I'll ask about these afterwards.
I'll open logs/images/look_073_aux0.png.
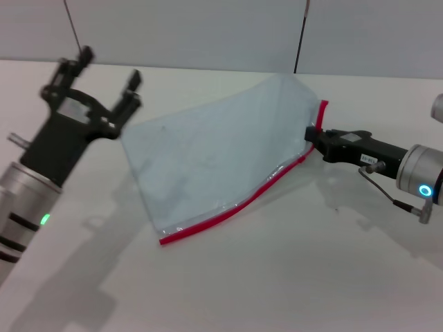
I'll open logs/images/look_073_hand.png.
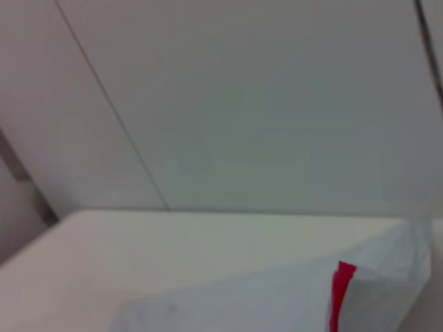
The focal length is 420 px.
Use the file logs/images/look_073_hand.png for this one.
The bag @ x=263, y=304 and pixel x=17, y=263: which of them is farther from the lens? Of the bag @ x=263, y=304 and pixel x=17, y=263, the more distant from the viewpoint is pixel x=17, y=263.
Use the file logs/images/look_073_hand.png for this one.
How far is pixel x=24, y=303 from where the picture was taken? Relative to the camera, pixel x=24, y=303 sits at a depth of 570 mm.
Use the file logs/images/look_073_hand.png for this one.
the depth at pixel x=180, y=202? Pixel x=180, y=202 lies at roughly 591 mm from the camera.
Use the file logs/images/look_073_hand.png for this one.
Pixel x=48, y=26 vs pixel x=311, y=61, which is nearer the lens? In the depth comparison of pixel x=48, y=26 and pixel x=311, y=61, the closer one is pixel x=311, y=61.
